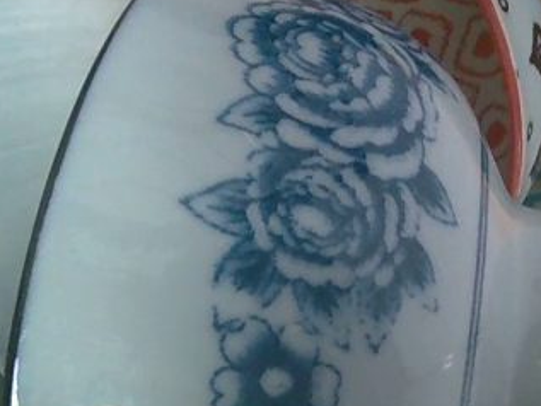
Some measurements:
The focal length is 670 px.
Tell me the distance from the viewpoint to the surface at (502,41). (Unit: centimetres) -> Somewhere near 11.5 centimeters.
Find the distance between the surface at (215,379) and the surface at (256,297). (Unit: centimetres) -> Estimated: 0.9 centimeters.
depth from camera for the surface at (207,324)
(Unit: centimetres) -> The surface at (207,324) sits about 6.6 centimeters away.
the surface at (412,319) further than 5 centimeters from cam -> yep
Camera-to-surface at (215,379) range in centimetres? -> Roughly 6.6 centimeters.
